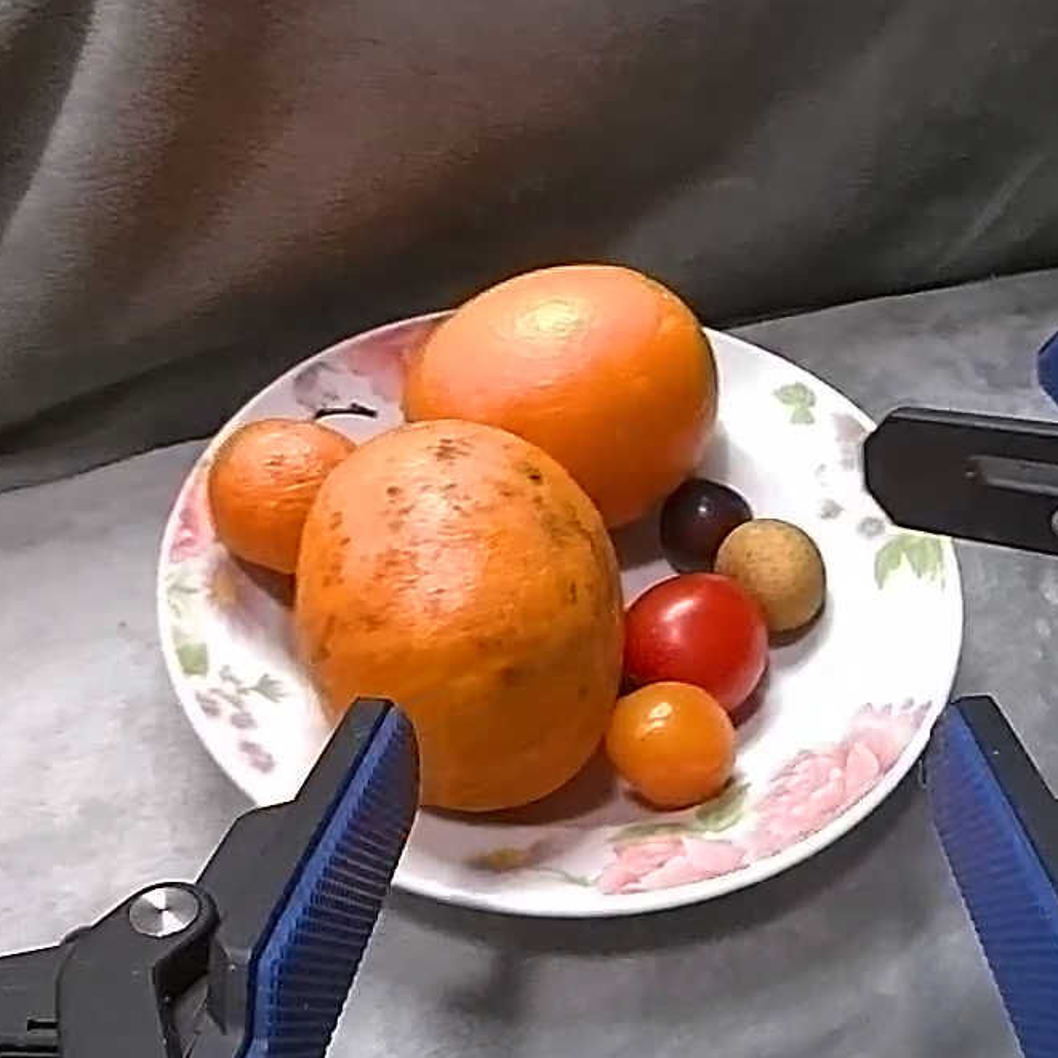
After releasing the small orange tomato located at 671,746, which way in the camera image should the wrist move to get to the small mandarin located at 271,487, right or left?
left
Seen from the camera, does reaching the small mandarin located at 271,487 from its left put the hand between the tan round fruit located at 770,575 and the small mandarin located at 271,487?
no
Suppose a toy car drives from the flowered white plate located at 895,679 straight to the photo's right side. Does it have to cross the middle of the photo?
no
